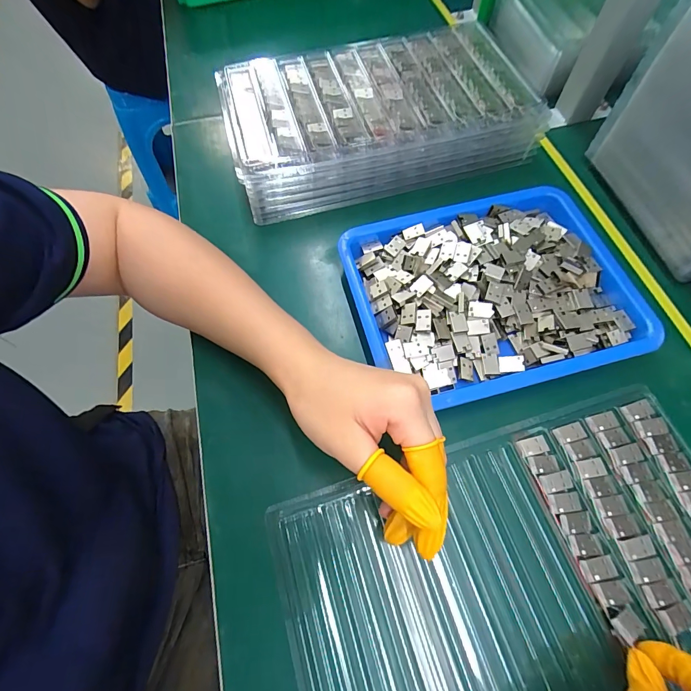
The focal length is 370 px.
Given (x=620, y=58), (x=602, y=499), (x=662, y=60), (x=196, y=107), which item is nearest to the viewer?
(x=602, y=499)

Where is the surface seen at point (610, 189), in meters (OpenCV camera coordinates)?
(0.273, -0.161, 0.382)

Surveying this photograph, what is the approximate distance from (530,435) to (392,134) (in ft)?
0.934

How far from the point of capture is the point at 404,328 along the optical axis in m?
0.290

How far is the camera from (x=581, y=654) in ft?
0.704

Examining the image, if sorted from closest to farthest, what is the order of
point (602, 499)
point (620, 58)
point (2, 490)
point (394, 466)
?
1. point (394, 466)
2. point (2, 490)
3. point (602, 499)
4. point (620, 58)

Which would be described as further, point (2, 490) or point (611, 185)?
point (611, 185)

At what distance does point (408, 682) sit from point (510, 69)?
1.682 ft

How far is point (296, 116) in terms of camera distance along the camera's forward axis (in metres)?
0.352

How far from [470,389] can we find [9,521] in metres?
0.299

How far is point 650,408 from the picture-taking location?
26.9 centimetres

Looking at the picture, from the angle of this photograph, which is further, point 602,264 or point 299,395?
point 602,264

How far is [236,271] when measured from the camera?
289 mm

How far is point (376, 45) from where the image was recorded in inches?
15.01

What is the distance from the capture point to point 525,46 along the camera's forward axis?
51.1 cm

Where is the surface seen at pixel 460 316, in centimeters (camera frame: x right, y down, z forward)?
(9.0, -2.3, 29.1)

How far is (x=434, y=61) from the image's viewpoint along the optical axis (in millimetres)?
380

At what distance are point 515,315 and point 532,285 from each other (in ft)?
0.109

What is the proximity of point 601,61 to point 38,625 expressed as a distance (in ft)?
2.040

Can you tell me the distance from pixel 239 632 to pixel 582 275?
0.356 meters

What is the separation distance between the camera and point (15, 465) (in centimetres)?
22.6

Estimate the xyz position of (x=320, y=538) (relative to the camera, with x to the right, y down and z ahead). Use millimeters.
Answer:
(-16, 129, 248)

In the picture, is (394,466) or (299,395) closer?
(394,466)
